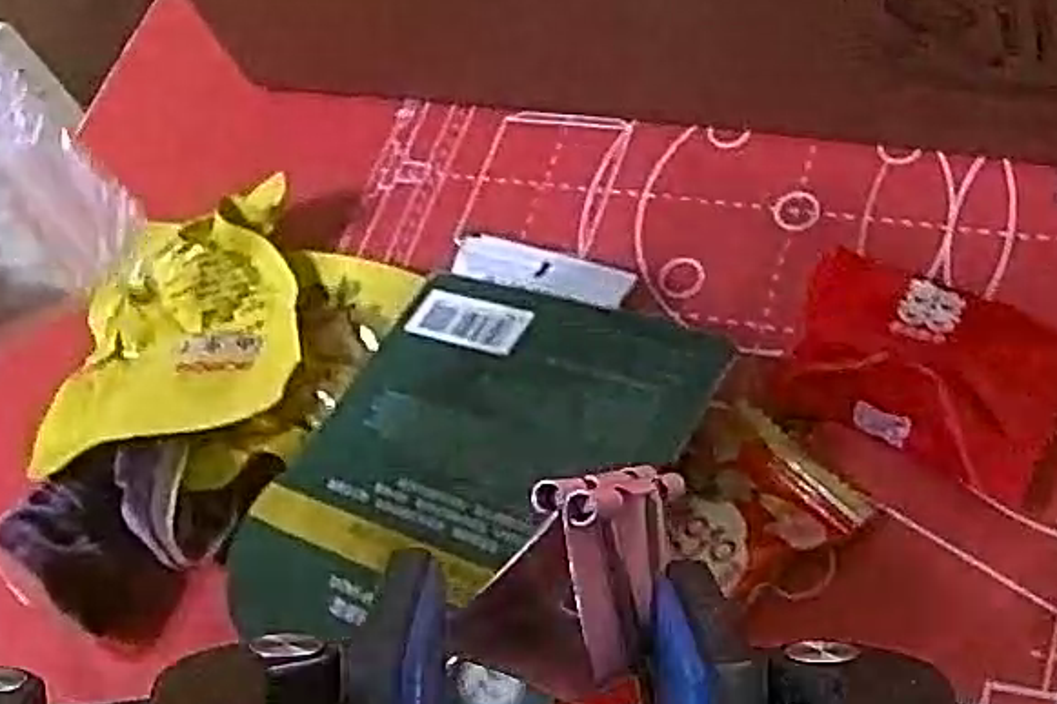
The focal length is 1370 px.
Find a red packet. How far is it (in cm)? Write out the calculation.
Position in the image: (954, 382)
Edge pixels: (897, 448), (961, 293)
Apparent size = sqrt((961 - 897)^2 + (448 - 293)^2) = 168 px
Actual size ≈ 3.7 cm
Depth = focal length * actual size / apparent size = 1370 * 3.7 / 168 = 30.2 cm
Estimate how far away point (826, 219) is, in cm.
34.2
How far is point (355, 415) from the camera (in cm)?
31.8
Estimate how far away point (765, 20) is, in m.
0.320
